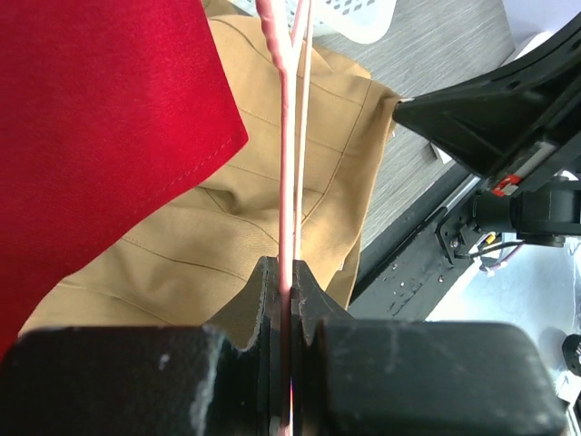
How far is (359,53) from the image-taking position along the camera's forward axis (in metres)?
0.43

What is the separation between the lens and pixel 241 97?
308 millimetres

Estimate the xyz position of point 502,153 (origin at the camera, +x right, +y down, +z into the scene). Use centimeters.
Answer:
(14.0, -4.5, 23.5)

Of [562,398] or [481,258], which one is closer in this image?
[481,258]

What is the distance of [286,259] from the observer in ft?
0.38

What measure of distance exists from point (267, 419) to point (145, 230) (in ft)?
0.75

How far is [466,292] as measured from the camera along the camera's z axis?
54.7 centimetres

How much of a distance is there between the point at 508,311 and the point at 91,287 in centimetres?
63.9

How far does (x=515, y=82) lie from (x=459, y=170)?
0.36 metres

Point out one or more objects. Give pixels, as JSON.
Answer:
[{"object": "pink hanger", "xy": [286, 182]}]

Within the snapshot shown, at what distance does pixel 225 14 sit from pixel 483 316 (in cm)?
56.5

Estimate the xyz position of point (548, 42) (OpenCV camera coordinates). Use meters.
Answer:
(0.153, -0.106, 0.210)

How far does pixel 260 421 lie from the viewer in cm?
7.5

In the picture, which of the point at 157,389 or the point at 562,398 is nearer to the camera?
the point at 157,389

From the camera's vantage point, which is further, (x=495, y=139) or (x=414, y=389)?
(x=495, y=139)

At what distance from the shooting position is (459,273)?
0.53 metres

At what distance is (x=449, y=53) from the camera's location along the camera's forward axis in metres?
0.52

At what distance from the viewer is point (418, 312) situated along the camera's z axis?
486 mm
